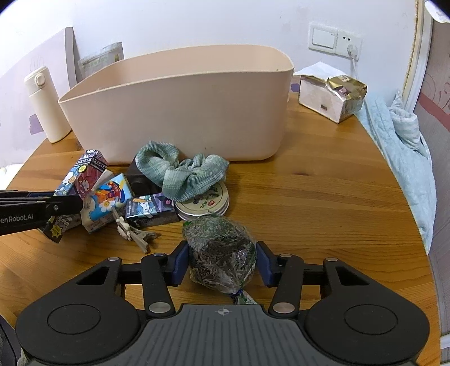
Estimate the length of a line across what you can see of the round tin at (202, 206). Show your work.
Real span ≈ 5.0 cm
Endpoints: (180, 217), (229, 195)
Span in the image = √((229 - 180)² + (217 - 195)²) = 54 px
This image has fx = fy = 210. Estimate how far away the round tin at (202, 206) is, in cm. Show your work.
Distance from the camera = focal length × real span / span in the image = 210 × 5.0 / 54 = 19.4 cm
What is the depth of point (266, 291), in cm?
15.5
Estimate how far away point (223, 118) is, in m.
0.198
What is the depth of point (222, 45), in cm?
28.9
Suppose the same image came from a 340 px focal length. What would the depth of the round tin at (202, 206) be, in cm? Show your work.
Distance from the camera = focal length × real span / span in the image = 340 × 5.0 / 54 = 31.5 cm
